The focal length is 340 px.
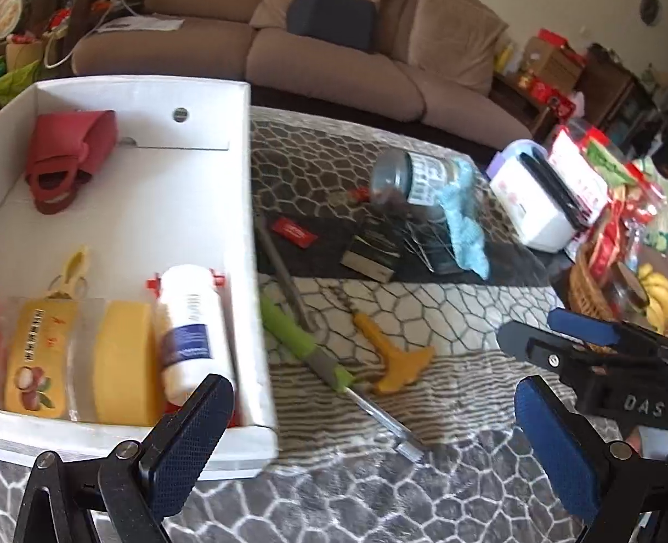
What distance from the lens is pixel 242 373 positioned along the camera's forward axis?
0.16 meters

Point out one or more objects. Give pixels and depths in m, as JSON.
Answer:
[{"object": "table", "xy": [375, 519], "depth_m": 0.198}]

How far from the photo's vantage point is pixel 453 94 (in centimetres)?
120.9

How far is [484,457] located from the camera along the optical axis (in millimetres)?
252

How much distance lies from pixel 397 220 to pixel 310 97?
2.520ft

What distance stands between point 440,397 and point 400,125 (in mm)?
1069

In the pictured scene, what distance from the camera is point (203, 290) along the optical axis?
226 mm

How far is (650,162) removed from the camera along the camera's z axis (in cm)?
80.4

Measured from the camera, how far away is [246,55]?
88.7 cm

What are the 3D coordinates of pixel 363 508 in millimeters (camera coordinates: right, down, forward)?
(17, 173, 202)

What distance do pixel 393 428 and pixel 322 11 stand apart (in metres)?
1.42

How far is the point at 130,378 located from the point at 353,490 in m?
0.17

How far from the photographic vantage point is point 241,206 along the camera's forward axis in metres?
0.22

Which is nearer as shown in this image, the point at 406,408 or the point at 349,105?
the point at 406,408

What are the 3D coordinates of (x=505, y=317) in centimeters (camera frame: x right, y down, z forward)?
(21.8, 5.9, 38.8)

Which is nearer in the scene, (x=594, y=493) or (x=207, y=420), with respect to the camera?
(x=594, y=493)

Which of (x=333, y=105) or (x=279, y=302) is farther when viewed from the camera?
(x=333, y=105)

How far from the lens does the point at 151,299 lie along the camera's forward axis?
26.0 cm
